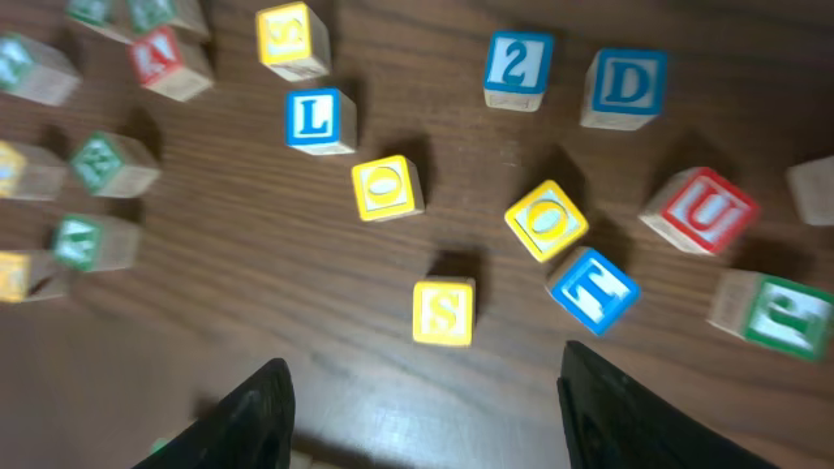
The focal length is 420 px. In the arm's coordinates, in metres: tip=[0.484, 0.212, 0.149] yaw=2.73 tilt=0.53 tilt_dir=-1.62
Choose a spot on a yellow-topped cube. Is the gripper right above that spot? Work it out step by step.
Yellow-topped cube: at (545, 220)
Going straight down, the gripper lands at: (462, 317)
Gap right in the image ≈ 0.040 m
Gap up in the image ≈ 0.048 m
Image right, in the arm's axes = (cos(yaw), sin(yaw)) = (cos(2.73), sin(2.73)) = (-0.916, 0.400)
Image up, in the arm's axes = (-sin(yaw), cos(yaw)) = (-0.400, -0.916)
Move = gap right × image right + gap up × image up = 0.040 × (-0.916, 0.400) + 0.048 × (-0.400, -0.916) = (-0.056, -0.028) m
Target = tip + move = (0.484, 0.212) + (-0.056, -0.028) = (0.428, 0.184) m
Distance to move = √((-0.056)² + (-0.028)²) = 0.063 m
Lined up (within 0.02 m)? 0.063 ≥ 0.02, so no
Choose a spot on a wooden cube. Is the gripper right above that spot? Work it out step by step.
Wooden cube: at (39, 76)
Going straight down, the gripper lands at: (462, 317)
Gap right in the image ≈ -0.280 m
Gap up in the image ≈ 0.148 m
Image right, in the arm's axes = (cos(yaw), sin(yaw)) = (cos(2.73), sin(2.73)) = (-0.916, 0.400)
Image up, in the arm's axes = (-sin(yaw), cos(yaw)) = (-0.400, -0.916)
Move = gap right × image right + gap up × image up = -0.280 × (-0.916, 0.400) + 0.148 × (-0.400, -0.916) = (0.197, -0.248) m
Target = tip + move = (0.484, 0.212) + (0.197, -0.248) = (0.681, -0.036) m
Distance to move = √(0.197² + (-0.248)²) = 0.317 m
Lined up (within 0.02 m)? 0.317 ≥ 0.02, so no
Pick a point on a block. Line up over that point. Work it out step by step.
Block: at (519, 50)
Going straight down, the gripper lands at: (462, 317)
Gap right in the image ≈ 0.028 m
Gap up in the image ≈ 0.132 m
Image right, in the arm's axes = (cos(yaw), sin(yaw)) = (cos(2.73), sin(2.73)) = (-0.916, 0.400)
Image up, in the arm's axes = (-sin(yaw), cos(yaw)) = (-0.400, -0.916)
Move = gap right × image right + gap up × image up = 0.028 × (-0.916, 0.400) + 0.132 × (-0.400, -0.916) = (-0.078, -0.110) m
Target = tip + move = (0.484, 0.212) + (-0.078, -0.110) = (0.406, 0.102) m
Distance to move = √((-0.078)² + (-0.110)²) = 0.135 m
Lined up before moving (within 0.02 m)? 0.135 ≥ 0.02, so no
